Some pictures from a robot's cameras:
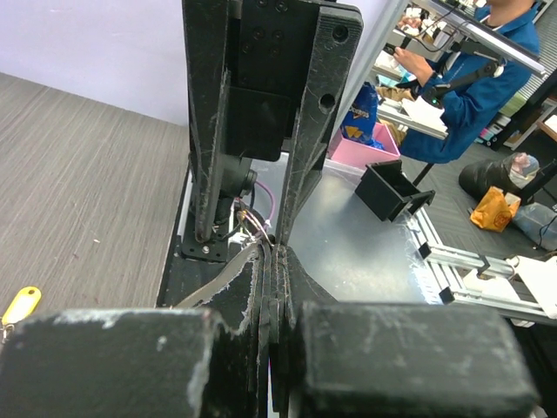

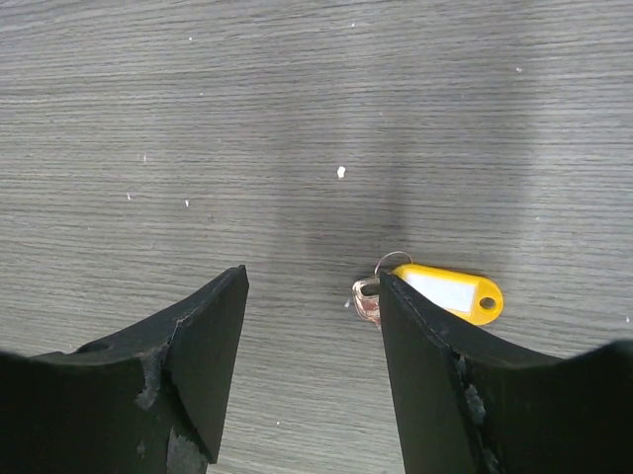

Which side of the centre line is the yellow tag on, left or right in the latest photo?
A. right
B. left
A.
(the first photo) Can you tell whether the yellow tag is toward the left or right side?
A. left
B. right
A.
